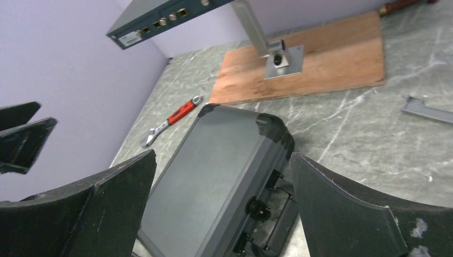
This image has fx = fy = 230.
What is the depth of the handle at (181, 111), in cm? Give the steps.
True size ≈ 10.2 cm
Endpoints: (168, 122), (193, 103)
Apparent size = √((193 − 168)² + (122 − 103)²) = 31 px
Depth = focal length × true size / apparent size = 230 × 10.2 / 31 = 75.7 cm
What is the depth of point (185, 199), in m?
0.421
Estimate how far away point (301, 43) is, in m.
0.613
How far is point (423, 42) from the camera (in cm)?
45.6
